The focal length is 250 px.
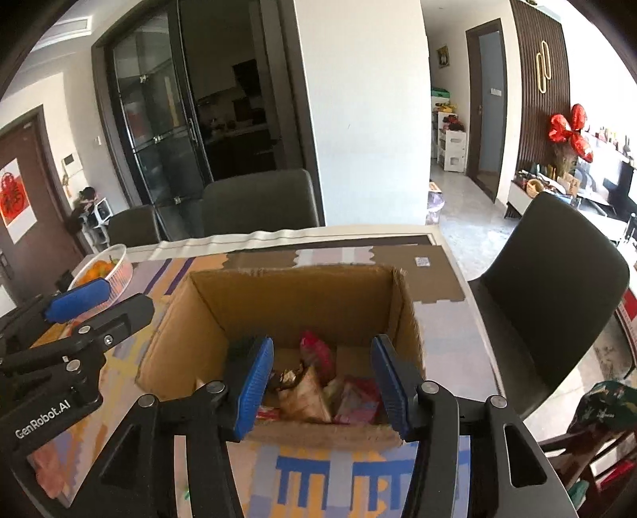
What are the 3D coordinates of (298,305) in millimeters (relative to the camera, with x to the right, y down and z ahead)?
(-26, 34, 268)

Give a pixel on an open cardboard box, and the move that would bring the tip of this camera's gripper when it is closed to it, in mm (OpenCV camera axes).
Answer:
(207, 318), offset (-147, 20, 156)

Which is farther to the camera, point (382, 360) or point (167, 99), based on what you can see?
point (167, 99)

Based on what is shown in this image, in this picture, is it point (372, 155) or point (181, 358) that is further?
point (372, 155)

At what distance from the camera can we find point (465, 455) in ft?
0.623

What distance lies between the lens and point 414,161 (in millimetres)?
1121

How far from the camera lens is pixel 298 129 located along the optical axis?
44.41 inches

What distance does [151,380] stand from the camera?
0.555 ft

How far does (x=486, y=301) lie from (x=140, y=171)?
7.317 ft

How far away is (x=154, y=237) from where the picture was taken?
2.309ft

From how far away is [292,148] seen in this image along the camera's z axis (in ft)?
4.321

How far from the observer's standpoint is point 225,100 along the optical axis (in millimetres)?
2659

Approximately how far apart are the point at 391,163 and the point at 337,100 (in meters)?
0.429

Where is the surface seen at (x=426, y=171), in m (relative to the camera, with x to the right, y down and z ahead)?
(0.561, -0.551, 1.148)

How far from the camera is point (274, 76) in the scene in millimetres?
1032

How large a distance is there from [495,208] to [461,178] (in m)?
0.868

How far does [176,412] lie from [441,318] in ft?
1.215

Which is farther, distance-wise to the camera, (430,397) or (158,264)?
(158,264)

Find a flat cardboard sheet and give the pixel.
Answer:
(398, 259)
